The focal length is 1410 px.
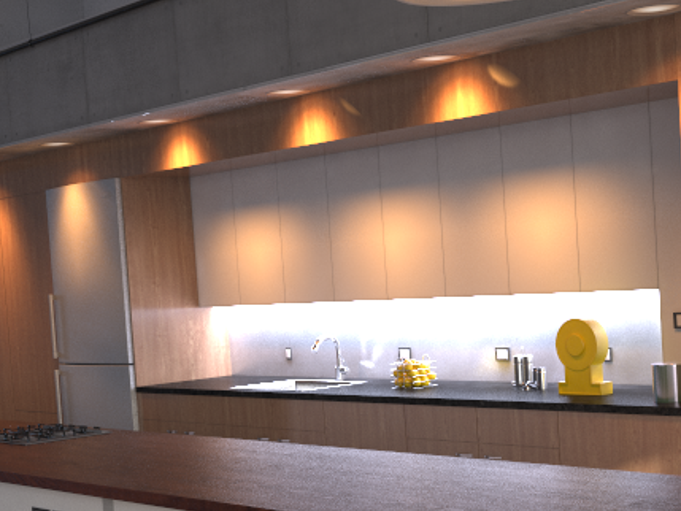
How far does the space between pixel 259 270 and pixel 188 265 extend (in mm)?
726

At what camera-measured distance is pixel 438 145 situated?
7868 millimetres

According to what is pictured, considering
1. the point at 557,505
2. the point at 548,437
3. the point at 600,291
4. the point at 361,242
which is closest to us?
the point at 557,505

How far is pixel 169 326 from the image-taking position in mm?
9558

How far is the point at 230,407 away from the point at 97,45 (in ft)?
7.64

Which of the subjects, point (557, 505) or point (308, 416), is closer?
point (557, 505)

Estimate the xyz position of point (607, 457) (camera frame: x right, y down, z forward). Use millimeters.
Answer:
(1215, 922, 6346)

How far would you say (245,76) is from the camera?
24.5 ft

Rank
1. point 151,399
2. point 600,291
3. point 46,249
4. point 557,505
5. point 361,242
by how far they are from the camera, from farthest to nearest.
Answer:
point 46,249
point 151,399
point 361,242
point 600,291
point 557,505

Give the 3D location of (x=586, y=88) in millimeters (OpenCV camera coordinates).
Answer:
(1103, -747, 6366)

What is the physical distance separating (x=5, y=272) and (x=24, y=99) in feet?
6.09

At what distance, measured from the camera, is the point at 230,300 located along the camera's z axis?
944 cm

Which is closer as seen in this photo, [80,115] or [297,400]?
[297,400]

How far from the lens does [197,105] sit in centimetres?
805

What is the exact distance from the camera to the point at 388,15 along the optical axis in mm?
6615

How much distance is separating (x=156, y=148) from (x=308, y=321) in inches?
58.3

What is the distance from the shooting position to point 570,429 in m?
6.50

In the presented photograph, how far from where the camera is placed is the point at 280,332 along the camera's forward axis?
371 inches

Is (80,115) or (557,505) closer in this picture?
(557,505)

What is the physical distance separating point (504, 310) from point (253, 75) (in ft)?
6.25

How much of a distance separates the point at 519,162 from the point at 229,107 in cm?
182

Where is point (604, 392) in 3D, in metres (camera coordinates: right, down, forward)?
(1.28, 0.67, 6.77)

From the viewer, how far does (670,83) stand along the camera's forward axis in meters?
6.10
